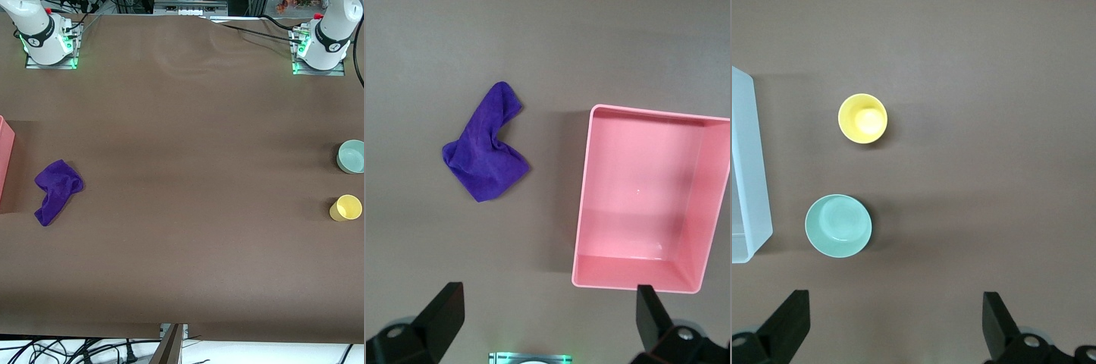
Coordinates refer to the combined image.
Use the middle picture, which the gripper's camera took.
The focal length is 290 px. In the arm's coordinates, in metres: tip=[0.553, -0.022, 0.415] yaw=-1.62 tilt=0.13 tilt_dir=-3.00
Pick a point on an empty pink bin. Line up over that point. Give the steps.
Empty pink bin: at (631, 281)
Where the gripper would land: (559, 162)
Offset right in the image ≈ 0.131 m
Offset up in the image ≈ -0.216 m
Image right, in the arm's axes = (cos(yaw), sin(yaw)) = (cos(-1.62), sin(-1.62)) = (-0.049, -0.999)
Image up, in the arm's axes = (-sin(yaw), cos(yaw)) = (0.999, -0.049)
Move = offset right × image right + offset up × image up = 0.131 × (-0.049, -0.999) + (-0.216) × (0.999, -0.049) = (-0.222, -0.120) m
Target = tip + move = (0.553, -0.022) + (-0.222, -0.120) = (0.331, -0.142) m
Length of the move = √((-0.222)² + (-0.120)²) = 0.252 m
Lined up to begin with (within 0.02 m)? 0.252 ≥ 0.02, so no
